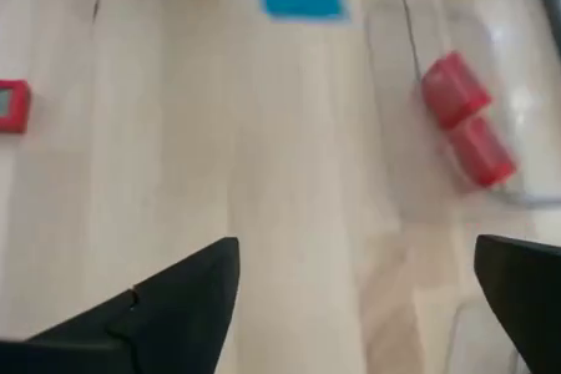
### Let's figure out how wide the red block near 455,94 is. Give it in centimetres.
It measures about 4.9 centimetres.

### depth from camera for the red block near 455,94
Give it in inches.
13.7 inches from the camera.

